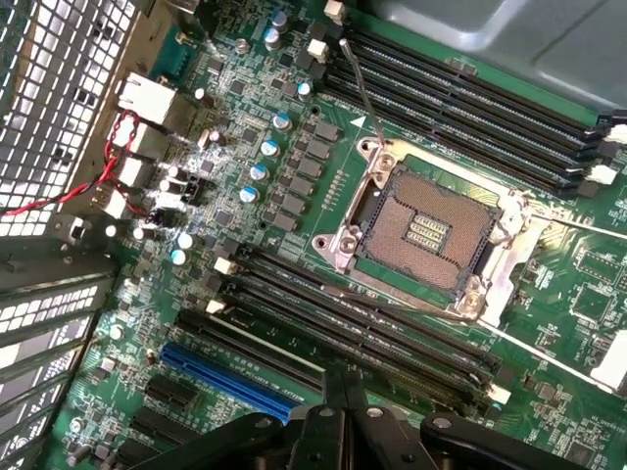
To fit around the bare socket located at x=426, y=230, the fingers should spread 8.6 cm.
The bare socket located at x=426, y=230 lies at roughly 20.1 cm from the camera.
